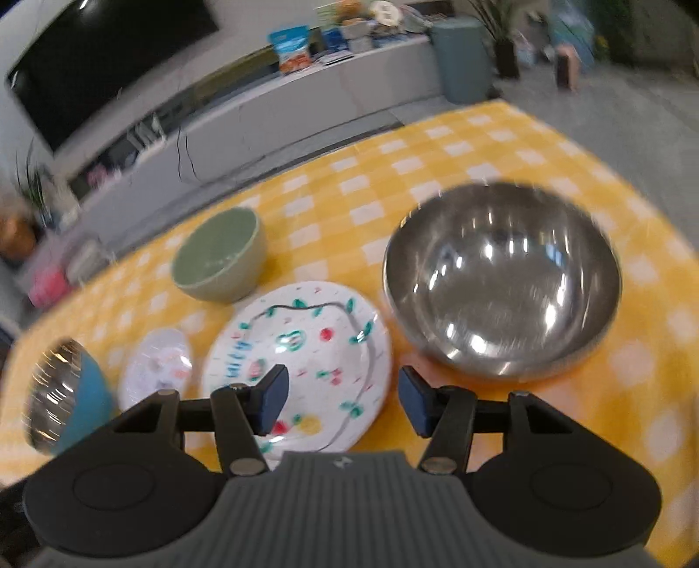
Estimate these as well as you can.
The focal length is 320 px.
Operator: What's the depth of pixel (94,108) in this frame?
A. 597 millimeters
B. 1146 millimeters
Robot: B. 1146 millimeters
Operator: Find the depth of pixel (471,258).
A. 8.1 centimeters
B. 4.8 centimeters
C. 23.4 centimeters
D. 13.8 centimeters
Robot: C. 23.4 centimeters
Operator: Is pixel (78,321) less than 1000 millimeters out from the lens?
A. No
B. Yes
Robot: B. Yes
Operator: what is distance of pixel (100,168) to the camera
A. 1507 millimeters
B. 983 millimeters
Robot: A. 1507 millimeters
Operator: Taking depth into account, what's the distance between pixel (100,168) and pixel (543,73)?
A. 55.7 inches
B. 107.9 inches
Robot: B. 107.9 inches
